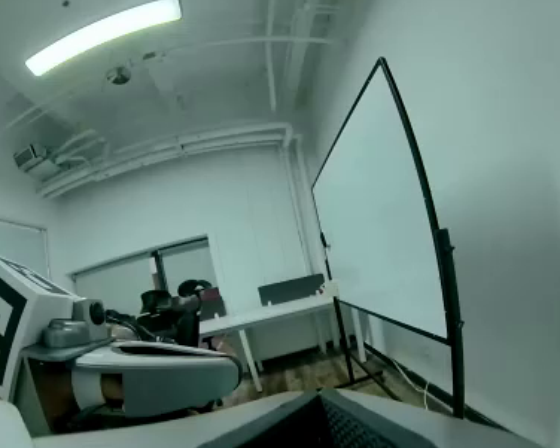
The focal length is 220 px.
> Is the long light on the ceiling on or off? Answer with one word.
On
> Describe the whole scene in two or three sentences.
The view looks up across a room with pale walls, exposed pipes along the ceiling and upper wall, and a long bright light at the top left. A black-framed whiteboard stands on the right, and a white table with a dark panel is near the back wall. Grey and white equipment with dark objects behind it is on the left, and a black mesh-textured object is at the bottom edge.
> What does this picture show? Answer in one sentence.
It shows a wide-angle, upward-tilted view of a pale room with a large black-framed whiteboard on the right, a white table near the back wall, and grey and black equipment on the left.
> From the camera's point of view, which is nearer: the spot at pixel <440, 340> or the spot at pixel <332, 179>?
spot at pixel <440, 340>
> Find the distance between the whiteboard near <376, 224> and the camera. Use meters.
0.84
> How far from the camera would you say the spot at pixel <212, 183> is (meters)?
2.98
> How much is the distance from the whiteboard near <376, 224> to the spot at pixel <212, 183> (meters)?
2.53
